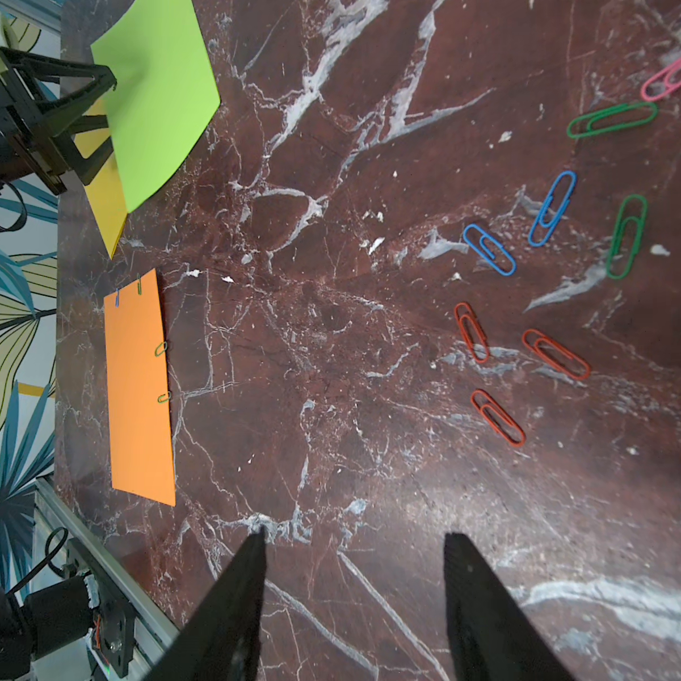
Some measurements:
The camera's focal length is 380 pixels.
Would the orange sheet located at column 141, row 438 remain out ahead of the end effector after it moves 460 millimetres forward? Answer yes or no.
No
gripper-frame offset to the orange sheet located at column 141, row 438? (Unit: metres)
Left: 0.224 metres / down: 0.180 metres / forward: 0.249 metres
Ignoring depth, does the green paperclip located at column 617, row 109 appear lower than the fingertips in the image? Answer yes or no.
No
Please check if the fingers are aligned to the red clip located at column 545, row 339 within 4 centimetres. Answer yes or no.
No
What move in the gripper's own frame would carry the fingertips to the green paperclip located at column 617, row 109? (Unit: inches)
Right: 3.8 inches / up: 3.7 inches / forward: 4.0 inches
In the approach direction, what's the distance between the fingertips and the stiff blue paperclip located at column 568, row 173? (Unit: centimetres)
10.2 centimetres
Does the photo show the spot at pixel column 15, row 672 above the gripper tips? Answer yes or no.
No
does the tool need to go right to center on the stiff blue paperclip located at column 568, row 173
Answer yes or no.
Yes
